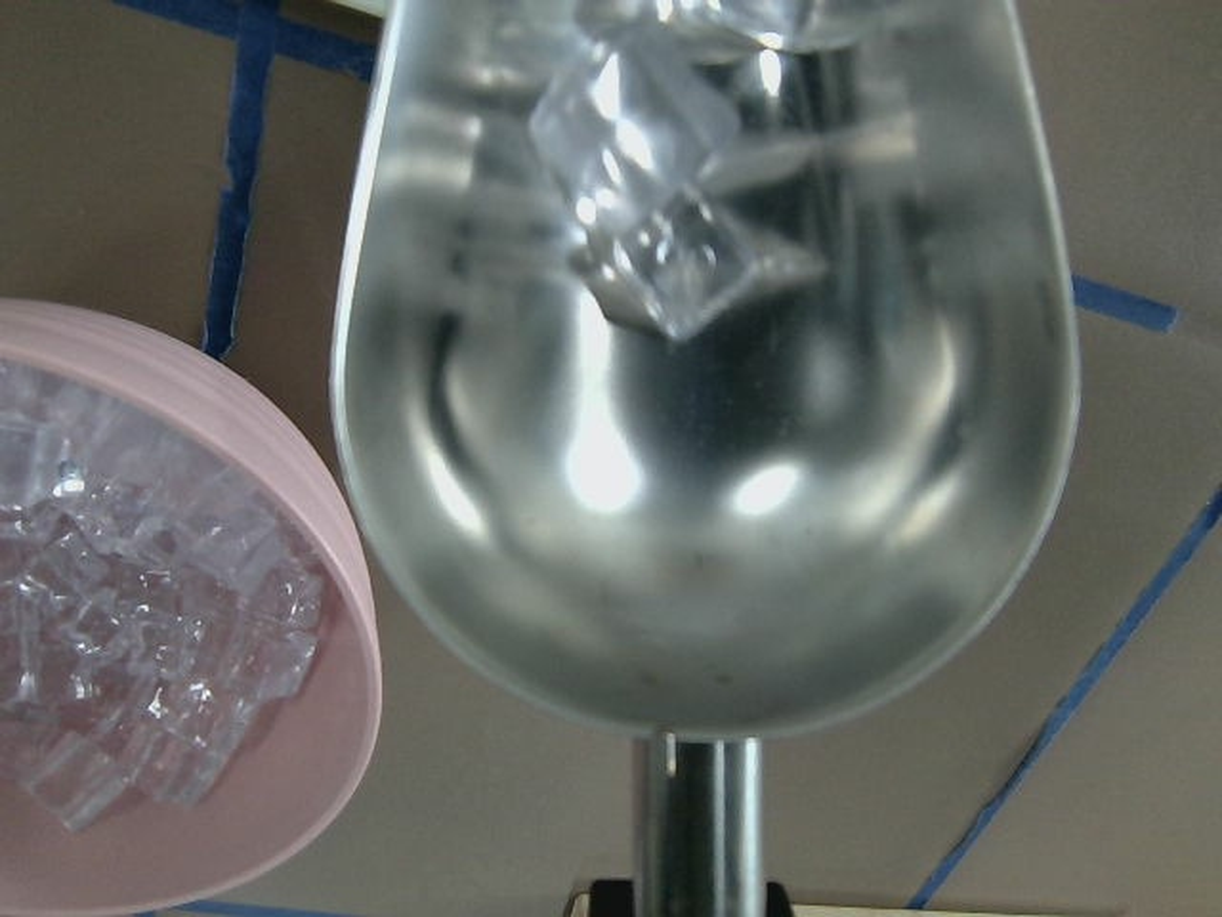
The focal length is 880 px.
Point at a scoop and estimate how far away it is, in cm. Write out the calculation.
Position in the image: (707, 480)
Opposite edges: (338, 458), (1070, 458)
Size in the image = 1070 − 338 = 732 px
True size ≈ 11.9 cm
Distance from the camera = focal length × true size ÷ size in the image = 880 × 11.9 ÷ 732 = 14.3 cm
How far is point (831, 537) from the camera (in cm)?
13.9
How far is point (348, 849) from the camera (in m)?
0.419
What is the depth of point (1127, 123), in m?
0.287
